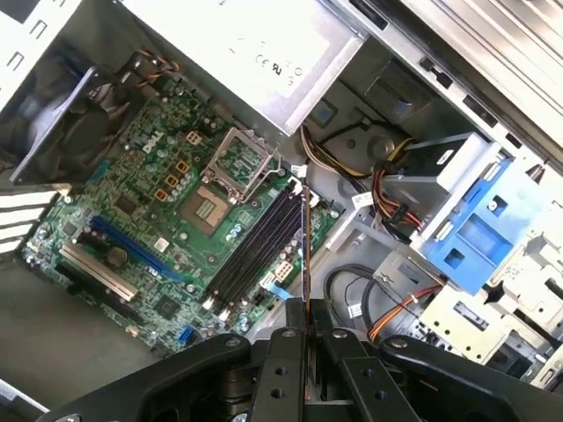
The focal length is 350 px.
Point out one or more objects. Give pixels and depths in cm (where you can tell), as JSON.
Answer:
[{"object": "ram", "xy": [305, 255]}, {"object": "green motherboard", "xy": [142, 175], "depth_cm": 35.9}]

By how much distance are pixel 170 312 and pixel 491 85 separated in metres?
0.352

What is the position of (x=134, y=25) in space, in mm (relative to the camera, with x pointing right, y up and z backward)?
(-105, 134, -243)

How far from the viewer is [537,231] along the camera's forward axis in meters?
0.235

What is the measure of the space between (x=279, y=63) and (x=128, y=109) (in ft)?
0.480

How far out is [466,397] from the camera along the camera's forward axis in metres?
0.086

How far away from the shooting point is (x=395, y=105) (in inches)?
8.79

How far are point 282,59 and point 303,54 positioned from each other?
0.013 meters

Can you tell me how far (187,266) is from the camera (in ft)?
1.219

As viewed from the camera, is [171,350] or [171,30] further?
[171,350]

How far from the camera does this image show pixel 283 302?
15.56 inches

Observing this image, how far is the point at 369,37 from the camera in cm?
21.6

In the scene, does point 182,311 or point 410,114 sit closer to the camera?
point 410,114

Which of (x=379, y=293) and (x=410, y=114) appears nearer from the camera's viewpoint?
(x=410, y=114)

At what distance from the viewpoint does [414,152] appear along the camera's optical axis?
303 millimetres

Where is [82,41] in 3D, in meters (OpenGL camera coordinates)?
(-0.127, 0.110, -0.219)

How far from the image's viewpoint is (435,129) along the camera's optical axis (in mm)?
279
